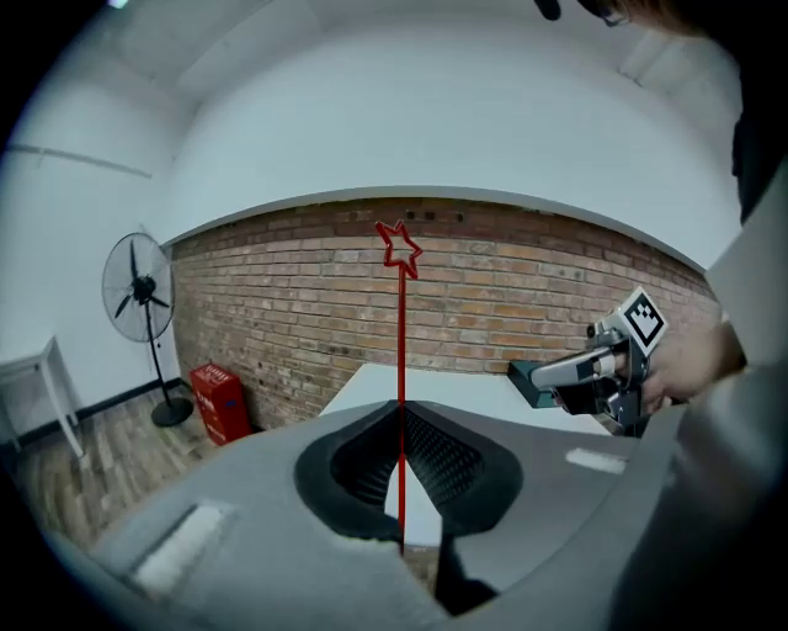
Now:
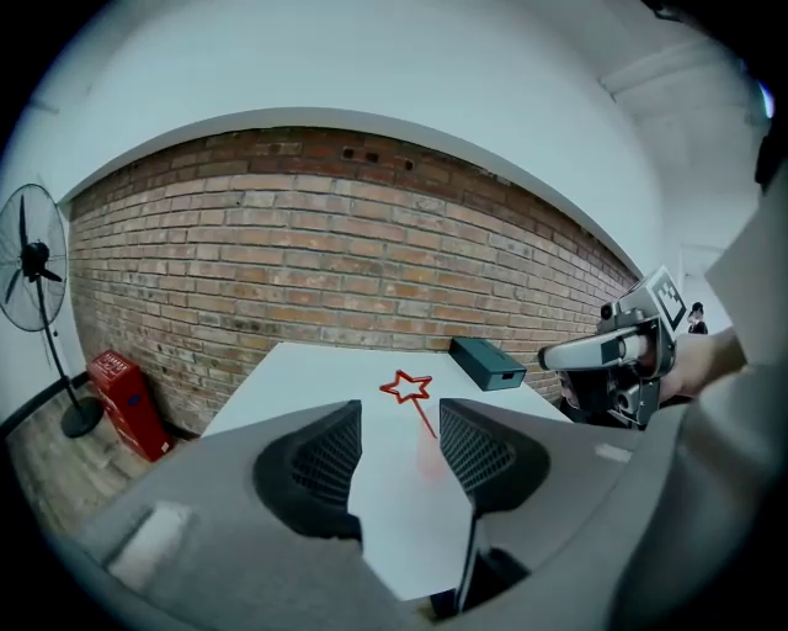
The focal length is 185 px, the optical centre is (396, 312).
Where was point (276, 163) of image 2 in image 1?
[356, 228]
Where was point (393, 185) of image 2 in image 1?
[449, 236]
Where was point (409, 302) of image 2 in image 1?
[469, 331]
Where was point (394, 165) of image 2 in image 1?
[448, 219]
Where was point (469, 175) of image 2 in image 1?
[514, 215]
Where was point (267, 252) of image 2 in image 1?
[355, 295]
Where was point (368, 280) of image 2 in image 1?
[434, 314]
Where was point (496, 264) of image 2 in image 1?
[548, 291]
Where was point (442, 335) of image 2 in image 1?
[500, 359]
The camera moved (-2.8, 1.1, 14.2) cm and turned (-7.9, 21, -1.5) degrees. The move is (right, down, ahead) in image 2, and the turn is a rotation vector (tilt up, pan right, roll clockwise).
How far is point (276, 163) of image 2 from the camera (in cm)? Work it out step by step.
Same point in image 1: (356, 228)
Lens distortion: too large to triangulate
Depth by eye: about 42.9 cm
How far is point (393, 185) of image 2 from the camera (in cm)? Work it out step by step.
Same point in image 1: (449, 236)
Lens distortion: too large to triangulate
Depth by eye: about 51.7 cm
